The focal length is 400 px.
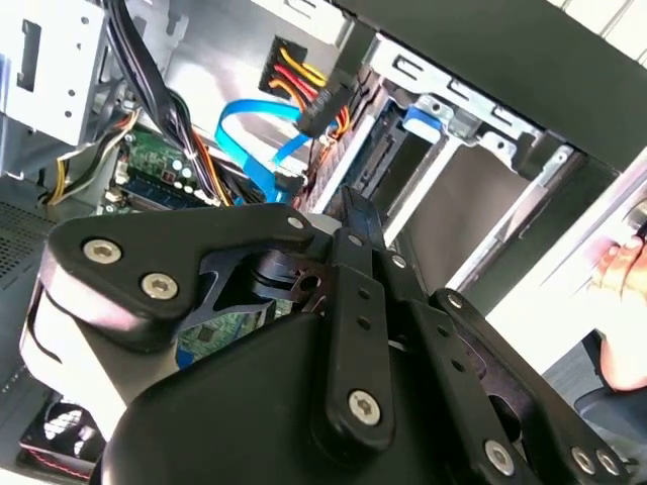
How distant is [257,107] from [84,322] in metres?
0.169

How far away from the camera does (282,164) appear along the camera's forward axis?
12.23 inches

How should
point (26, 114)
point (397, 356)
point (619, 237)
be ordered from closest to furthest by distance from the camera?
point (397, 356), point (26, 114), point (619, 237)

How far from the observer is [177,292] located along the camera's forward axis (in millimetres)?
75

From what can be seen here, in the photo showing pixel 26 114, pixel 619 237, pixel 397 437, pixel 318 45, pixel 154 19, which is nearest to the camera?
pixel 397 437

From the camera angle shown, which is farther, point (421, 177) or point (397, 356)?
point (421, 177)

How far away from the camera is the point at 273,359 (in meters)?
0.076

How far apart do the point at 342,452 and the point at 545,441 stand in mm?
54

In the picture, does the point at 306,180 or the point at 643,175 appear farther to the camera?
the point at 643,175

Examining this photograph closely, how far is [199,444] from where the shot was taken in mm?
56

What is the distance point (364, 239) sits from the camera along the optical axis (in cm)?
13.2

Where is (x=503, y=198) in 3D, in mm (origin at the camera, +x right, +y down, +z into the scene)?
(103, -23, 227)

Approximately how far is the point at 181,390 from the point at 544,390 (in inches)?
3.42

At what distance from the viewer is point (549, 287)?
41.6 cm

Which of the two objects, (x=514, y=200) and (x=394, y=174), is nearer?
(x=394, y=174)

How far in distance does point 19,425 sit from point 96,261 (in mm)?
366

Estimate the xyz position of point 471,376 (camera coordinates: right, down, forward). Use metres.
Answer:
(0.032, 0.030, 0.086)

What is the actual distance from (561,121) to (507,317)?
32.7 centimetres

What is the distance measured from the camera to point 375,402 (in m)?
0.068

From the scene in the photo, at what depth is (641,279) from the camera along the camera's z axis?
34.7cm

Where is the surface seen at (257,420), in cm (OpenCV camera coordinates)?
(-1.0, 2.9, 6.3)

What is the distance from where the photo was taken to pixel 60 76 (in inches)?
6.49

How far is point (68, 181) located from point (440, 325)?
0.359 metres
